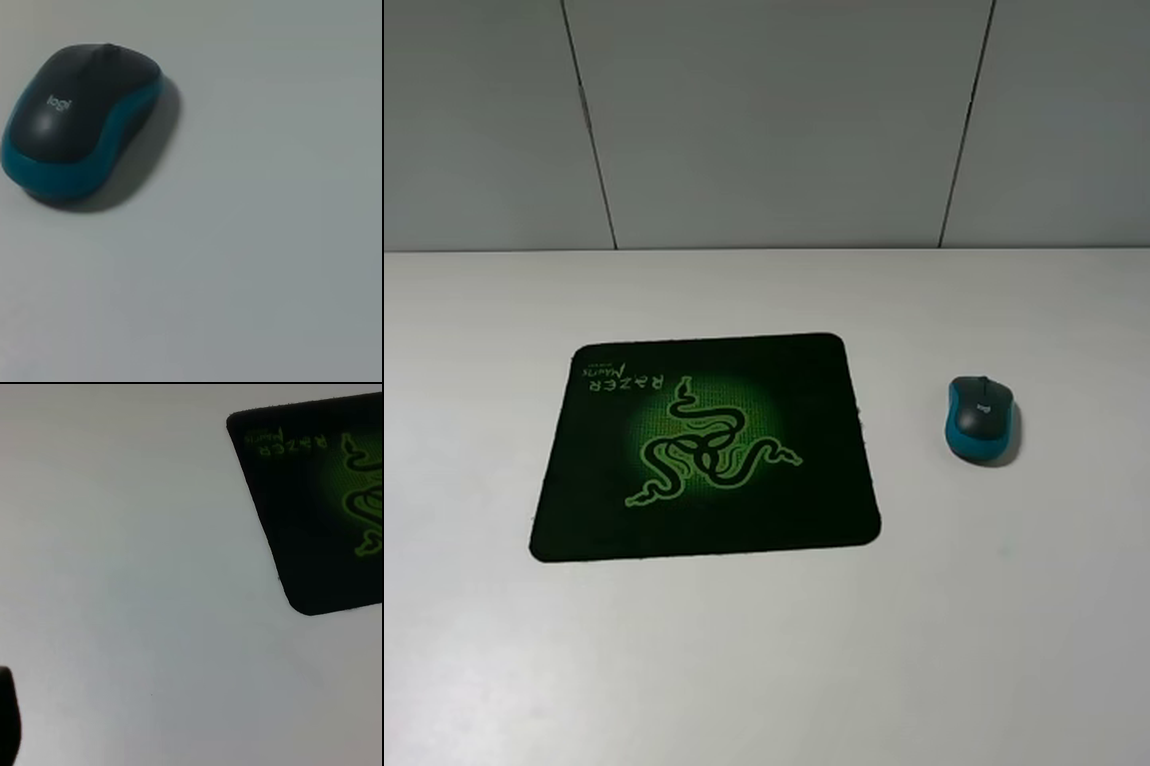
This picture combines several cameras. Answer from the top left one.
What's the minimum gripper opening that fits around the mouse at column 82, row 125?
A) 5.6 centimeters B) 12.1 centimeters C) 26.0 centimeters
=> A) 5.6 centimeters
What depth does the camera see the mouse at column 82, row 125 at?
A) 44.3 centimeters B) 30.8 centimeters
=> A) 44.3 centimeters
